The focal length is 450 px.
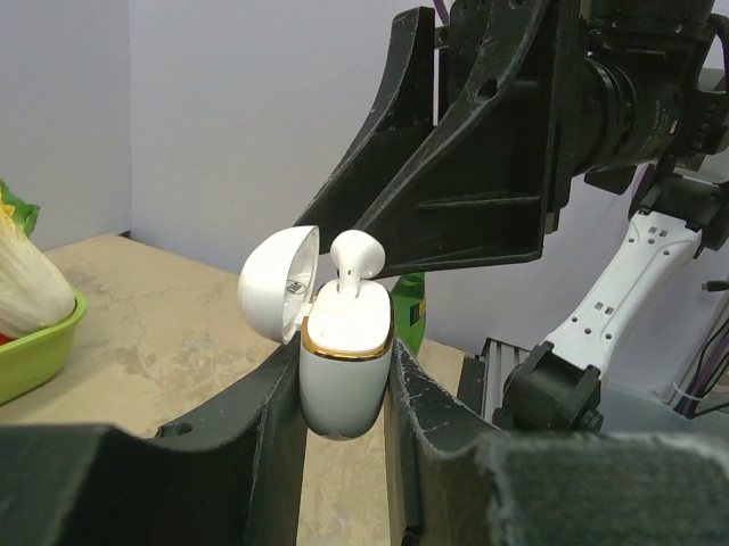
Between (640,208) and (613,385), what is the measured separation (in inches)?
13.69

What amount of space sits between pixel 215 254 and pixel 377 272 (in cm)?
78.1

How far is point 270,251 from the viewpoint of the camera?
0.121 metres

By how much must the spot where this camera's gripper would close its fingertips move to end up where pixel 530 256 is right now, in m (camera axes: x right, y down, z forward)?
(0.069, -0.032, 0.021)

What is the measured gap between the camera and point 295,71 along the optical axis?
0.702m

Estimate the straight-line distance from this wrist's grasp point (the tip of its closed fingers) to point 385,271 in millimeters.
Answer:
31

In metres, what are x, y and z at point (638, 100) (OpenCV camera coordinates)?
(0.126, -0.084, 0.208)

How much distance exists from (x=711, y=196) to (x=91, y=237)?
0.935 m

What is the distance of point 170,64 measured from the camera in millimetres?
764

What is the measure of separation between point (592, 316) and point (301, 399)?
40.1 centimetres

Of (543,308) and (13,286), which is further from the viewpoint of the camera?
(543,308)

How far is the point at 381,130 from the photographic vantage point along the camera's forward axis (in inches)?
7.57

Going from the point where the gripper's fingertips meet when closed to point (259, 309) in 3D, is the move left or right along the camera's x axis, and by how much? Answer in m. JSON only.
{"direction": "left", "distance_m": 0.021}

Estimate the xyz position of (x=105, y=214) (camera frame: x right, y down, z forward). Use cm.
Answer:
(-50.2, -11.7, 82.9)

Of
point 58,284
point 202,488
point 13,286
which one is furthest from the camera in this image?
point 58,284

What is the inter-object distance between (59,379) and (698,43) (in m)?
0.610

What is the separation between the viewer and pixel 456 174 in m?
0.158

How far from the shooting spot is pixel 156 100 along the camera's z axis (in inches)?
31.26

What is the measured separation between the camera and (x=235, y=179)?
796 millimetres

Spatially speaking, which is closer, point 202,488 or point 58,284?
point 202,488

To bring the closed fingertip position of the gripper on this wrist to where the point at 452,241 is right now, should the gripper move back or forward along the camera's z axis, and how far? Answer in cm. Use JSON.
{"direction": "forward", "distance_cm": 2.0}

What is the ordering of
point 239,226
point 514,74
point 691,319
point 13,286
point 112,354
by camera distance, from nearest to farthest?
point 514,74
point 13,286
point 112,354
point 691,319
point 239,226

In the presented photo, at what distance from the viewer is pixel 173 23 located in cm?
73.7

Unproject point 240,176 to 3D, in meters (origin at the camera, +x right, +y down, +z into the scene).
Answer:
(-0.234, -0.178, 0.791)

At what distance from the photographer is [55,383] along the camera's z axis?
0.471 metres

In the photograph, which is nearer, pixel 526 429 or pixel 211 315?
pixel 526 429

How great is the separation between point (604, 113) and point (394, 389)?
17.0 centimetres
